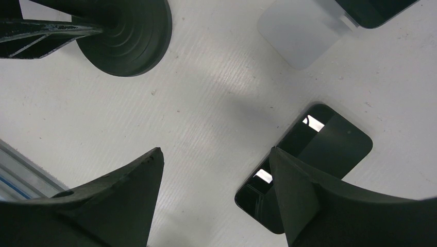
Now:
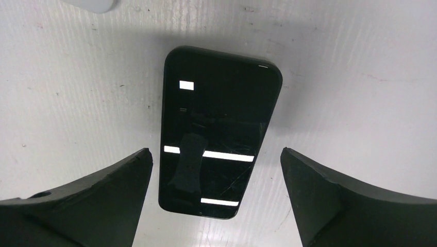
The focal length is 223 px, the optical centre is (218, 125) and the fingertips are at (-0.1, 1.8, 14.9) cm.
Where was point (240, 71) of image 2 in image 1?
[351, 132]
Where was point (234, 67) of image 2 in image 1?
[349, 128]
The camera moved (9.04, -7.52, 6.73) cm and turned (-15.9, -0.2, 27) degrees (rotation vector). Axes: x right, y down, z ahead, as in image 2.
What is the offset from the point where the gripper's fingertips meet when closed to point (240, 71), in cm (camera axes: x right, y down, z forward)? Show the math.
In image 1: (351, 132)
Lens distortion: small
Without the rotation = (351, 132) rotated by (15.9, 0.2, -27) degrees = (334, 4)
Parallax in x = 334 - 240 = 94 px
Pixels from centre = 334 - 218 = 116 px
Depth = (focal length × move right - pixels from centre × move ahead) / parallax = (223 × 9.04 - 116 × 6.73) / 94 = (2015.92 - 780.68) / 94 = 1235.24 / 94 = 13.1 cm
Right of the camera = (x - centre x) × depth / focal length = (240 - 218) × 13.1 / 223 = 1.3 cm
Down from the camera = (y - centre y) × depth / focal length = (71 - 125) × 13.1 / 223 = -3.2 cm
From the fingertips = (right, down, depth) - fingertips = (1.3, -3.2, 13.1) - (-0.1, 1.8, 14.9) = (1.4, -5.0, -1.8) cm
Would closing now pinch that exact spot? no
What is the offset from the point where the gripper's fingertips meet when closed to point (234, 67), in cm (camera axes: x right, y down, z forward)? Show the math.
In image 1: (349, 128)
Lens distortion: small
Without the rotation = (349, 128) rotated by (15.9, 0.2, -27) degrees = (331, 1)
Parallax in x = 331 - 234 = 97 px
Pixels from centre = 331 - 218 = 113 px
Depth = (focal length × move right - pixels from centre × move ahead) / parallax = (223 × 9.04 - 113 × 6.73) / 97 = (2015.92 - 760.49) / 97 = 1255.43 / 97 = 12.9 cm
Right of the camera = (x - centre x) × depth / focal length = (234 - 218) × 12.9 / 223 = 0.9 cm
Down from the camera = (y - centre y) × depth / focal length = (67 - 125) × 12.9 / 223 = -3.4 cm
From the fingertips = (right, down, depth) - fingertips = (0.9, -3.4, 12.9) - (-0.1, 1.8, 14.9) = (1.0, -5.2, -2.0) cm
Would closing now pinch that exact spot? no
